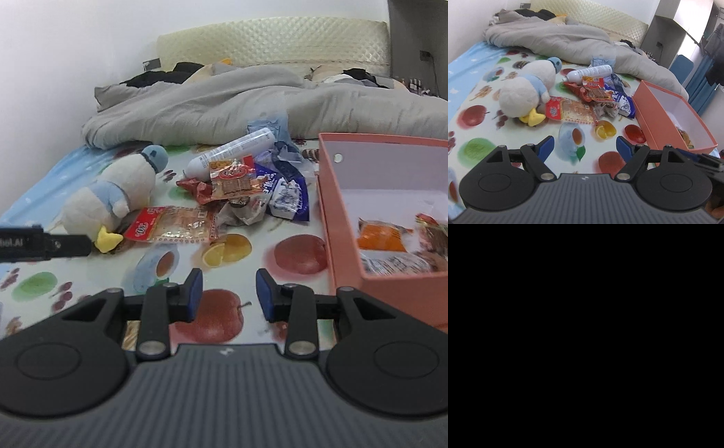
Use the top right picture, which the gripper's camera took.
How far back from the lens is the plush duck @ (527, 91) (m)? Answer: approximately 0.263 m
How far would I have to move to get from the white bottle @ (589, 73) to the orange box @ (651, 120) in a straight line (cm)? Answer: approximately 29.8 cm
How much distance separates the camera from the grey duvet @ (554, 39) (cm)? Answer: approximately 59.1 cm
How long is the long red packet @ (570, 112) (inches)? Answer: approximately 6.2 in
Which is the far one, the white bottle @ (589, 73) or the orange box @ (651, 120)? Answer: the white bottle
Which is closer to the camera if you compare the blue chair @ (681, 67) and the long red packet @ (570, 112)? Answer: the long red packet
